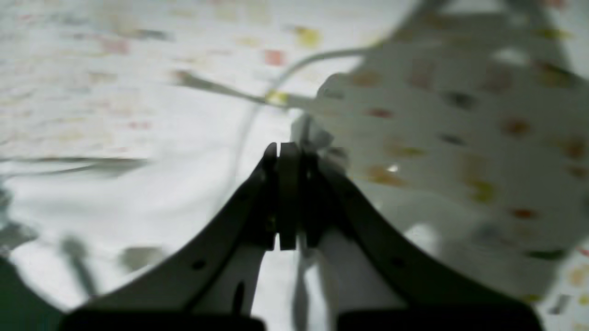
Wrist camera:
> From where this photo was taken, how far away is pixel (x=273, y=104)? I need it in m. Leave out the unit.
0.149
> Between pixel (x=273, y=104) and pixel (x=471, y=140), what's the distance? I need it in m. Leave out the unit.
0.104
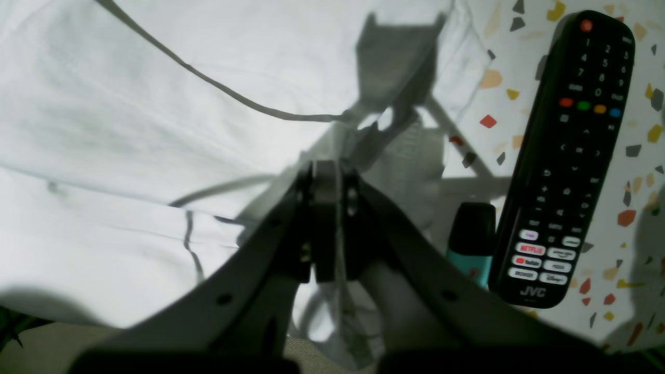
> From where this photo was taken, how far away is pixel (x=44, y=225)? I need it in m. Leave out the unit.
0.191
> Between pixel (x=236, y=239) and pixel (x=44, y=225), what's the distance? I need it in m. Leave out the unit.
0.132
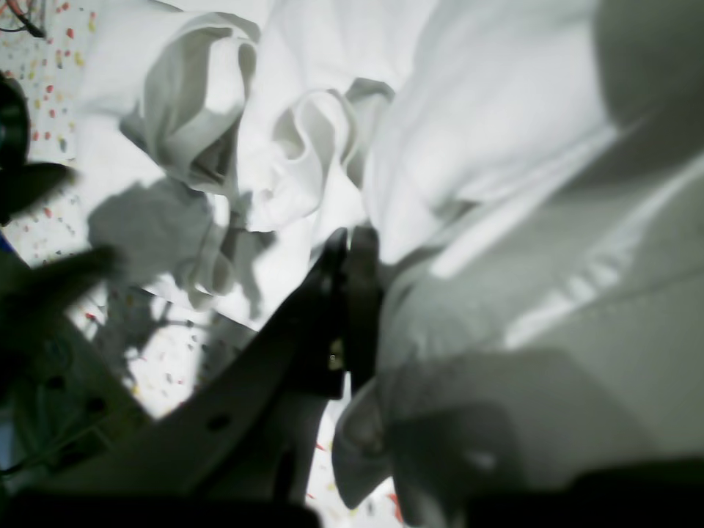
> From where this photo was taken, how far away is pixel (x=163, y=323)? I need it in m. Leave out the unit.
0.382
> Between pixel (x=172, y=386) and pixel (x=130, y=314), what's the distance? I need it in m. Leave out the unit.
0.085
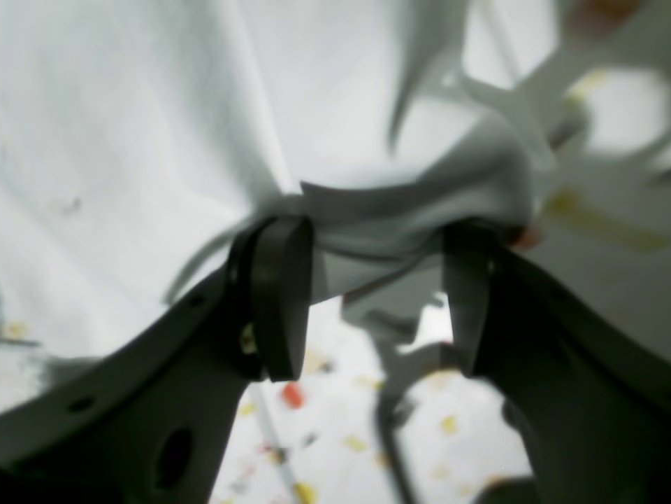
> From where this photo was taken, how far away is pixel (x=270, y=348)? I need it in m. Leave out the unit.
0.092
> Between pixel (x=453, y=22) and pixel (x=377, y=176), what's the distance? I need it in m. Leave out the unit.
0.043
